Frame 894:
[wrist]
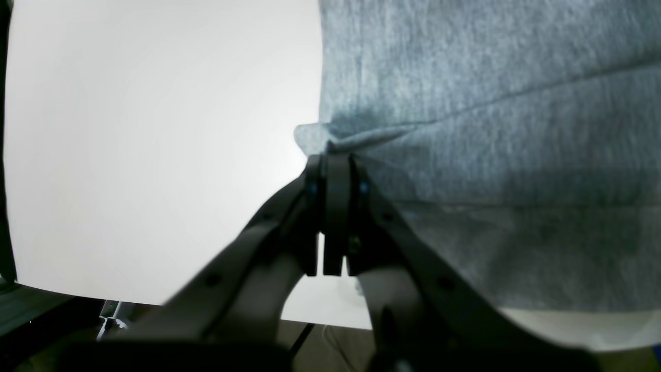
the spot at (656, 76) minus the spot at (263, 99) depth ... -74 mm
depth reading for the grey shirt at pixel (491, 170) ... 132 mm
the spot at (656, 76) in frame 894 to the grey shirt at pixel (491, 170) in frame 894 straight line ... 71 mm
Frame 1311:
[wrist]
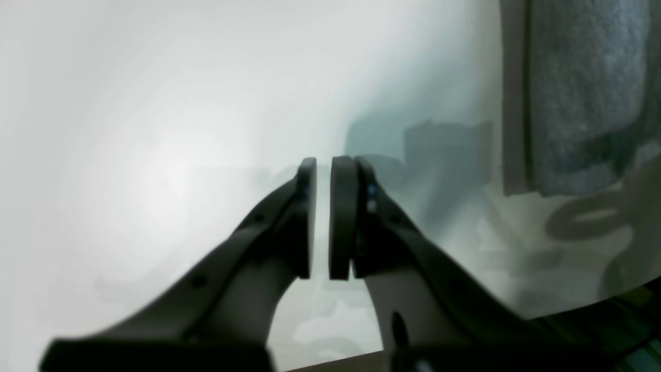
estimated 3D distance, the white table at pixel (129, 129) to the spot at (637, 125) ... 281 mm
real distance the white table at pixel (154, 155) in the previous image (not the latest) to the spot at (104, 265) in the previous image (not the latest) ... 147 mm
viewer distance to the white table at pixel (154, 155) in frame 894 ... 223 mm
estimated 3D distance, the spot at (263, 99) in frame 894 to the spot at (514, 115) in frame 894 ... 144 mm
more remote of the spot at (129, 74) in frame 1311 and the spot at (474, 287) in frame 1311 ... the spot at (129, 74) in frame 1311
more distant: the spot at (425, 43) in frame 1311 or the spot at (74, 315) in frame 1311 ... the spot at (74, 315) in frame 1311
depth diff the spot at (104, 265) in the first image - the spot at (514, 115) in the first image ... 152 mm
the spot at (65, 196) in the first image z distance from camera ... 270 mm
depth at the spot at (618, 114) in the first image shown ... 117 mm
